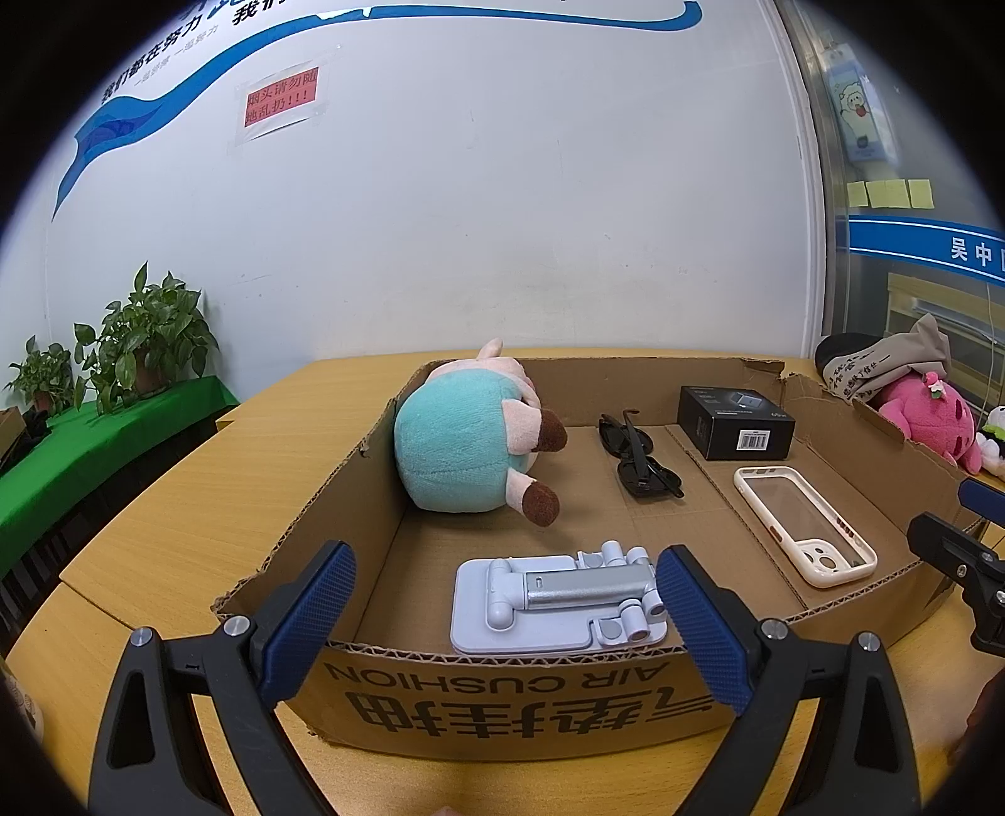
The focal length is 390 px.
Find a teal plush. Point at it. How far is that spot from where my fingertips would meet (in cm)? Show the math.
Where the fingertips would meet: pixel (503, 535), depth: about 13.1 cm
Teal plush: pixel (451, 454), depth: about 23.3 cm
Ahead = object depth - fingertip depth = 23.3 - 13.1 = 10.2 cm
Right of the fingertips: about -3.1 cm
Down from the fingertips: about -2.3 cm
Distance = sqrt(ahead^2 + right^2 + down^2) = sqrt(10.2^2 + (-3.1)^2 + (-2.3)^2) = 10.9 cm
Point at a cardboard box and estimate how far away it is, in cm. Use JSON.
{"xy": [389, 687], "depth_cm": 9.1}
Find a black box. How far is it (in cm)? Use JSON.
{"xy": [730, 423], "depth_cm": 31.2}
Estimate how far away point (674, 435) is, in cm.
38.7
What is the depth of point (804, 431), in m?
0.350
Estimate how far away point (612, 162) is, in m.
0.669
